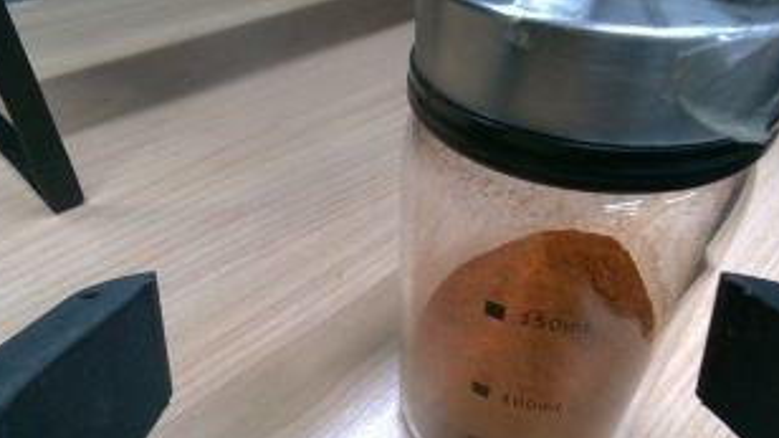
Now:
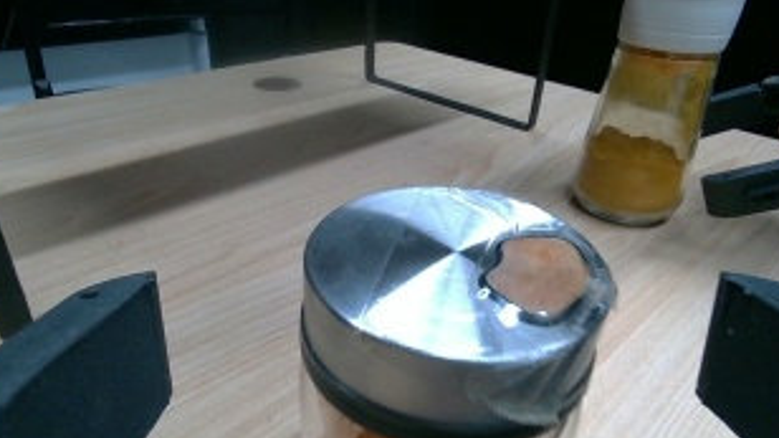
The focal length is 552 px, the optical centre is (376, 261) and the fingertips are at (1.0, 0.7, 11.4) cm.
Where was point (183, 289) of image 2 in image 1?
[232, 160]
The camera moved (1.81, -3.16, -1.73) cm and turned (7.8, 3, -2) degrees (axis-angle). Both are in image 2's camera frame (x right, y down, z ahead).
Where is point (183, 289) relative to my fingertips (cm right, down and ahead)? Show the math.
Same point in image 1: (232, 160)
Lens distortion: small
With the camera's turn undone = (232, 160) rotated by (-7.8, -3, 2) degrees = (206, 230)
Parallax in y = 230 - 289 = -59 px
Pixels from centre = 230 - 261 = -31 px
Depth = (focal length * move down - pixels from centre * move ahead) / parallax = (552 * (-3.16) - (-31) * (-1.73)) / (-59) = (-1744.32 - 53.63) / (-59) = -1797.95 / (-59) = 30.5 cm
Right of the camera = (x - centre x) * depth / focal length = (183 - 376) * 30.5 / 552 = -10.7 cm
Down from the camera = (y - centre y) * depth / focal length = (289 - 261) * 30.5 / 552 = 1.5 cm
From the fingertips = (right, down, depth) - fingertips = (-10.7, 1.5, 30.5) - (1.0, 0.7, 11.4) = (-11.7, 0.8, 19.1) cm
Between the fingers? no
